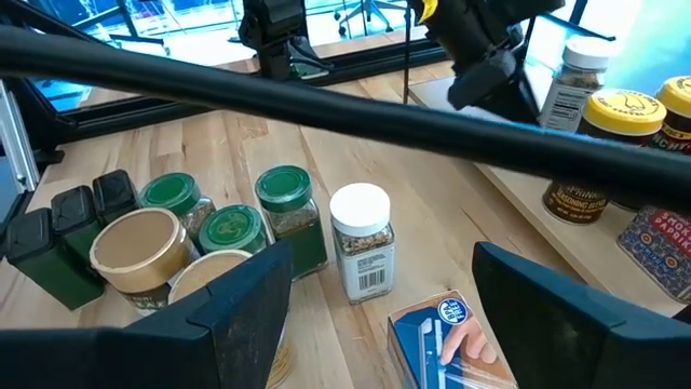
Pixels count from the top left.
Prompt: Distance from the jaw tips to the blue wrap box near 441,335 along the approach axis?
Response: 8.7 centimeters

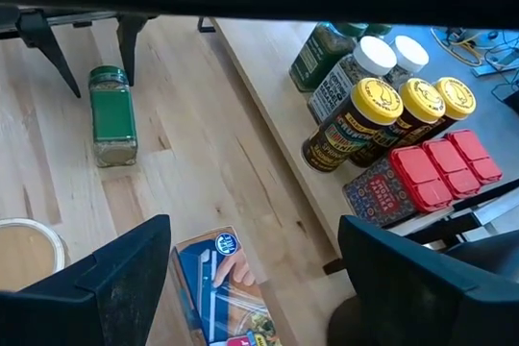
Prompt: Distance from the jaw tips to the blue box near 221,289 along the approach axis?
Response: 11.1 centimeters

